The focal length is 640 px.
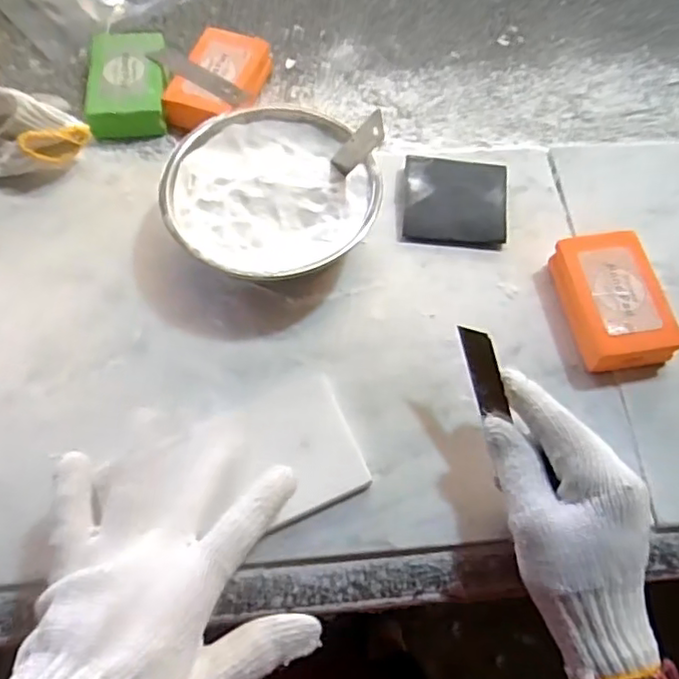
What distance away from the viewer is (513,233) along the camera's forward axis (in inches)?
19.02

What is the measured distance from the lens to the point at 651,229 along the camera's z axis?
494 mm

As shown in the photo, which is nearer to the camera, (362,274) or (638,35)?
(362,274)

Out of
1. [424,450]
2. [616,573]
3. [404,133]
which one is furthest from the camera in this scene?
[404,133]

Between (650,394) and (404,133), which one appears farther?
(404,133)

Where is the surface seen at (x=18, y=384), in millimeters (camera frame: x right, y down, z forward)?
(-208, 29, 429)

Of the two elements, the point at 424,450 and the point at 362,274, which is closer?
the point at 424,450

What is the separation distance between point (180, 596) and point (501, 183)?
0.361 meters

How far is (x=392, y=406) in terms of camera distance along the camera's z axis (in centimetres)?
42.1

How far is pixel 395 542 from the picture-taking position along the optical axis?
38.6cm

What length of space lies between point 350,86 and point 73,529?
42.6 centimetres

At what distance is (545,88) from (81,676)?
560mm

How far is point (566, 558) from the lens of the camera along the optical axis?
322 millimetres

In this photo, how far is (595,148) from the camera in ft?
1.748

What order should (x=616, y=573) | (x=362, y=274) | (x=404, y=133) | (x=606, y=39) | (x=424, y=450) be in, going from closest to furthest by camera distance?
(x=616, y=573) → (x=424, y=450) → (x=362, y=274) → (x=404, y=133) → (x=606, y=39)

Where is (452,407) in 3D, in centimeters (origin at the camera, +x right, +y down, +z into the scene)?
(7.5, 4.4, 42.1)

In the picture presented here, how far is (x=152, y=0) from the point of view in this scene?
61.1 cm

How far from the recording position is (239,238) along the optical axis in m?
0.433

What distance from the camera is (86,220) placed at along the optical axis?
48.2 centimetres

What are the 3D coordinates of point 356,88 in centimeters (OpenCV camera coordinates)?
(1.6, -22.8, 56.8)

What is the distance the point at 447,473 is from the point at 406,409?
48 mm

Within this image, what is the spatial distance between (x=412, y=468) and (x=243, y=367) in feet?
0.422

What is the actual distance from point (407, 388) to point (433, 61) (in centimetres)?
33.9
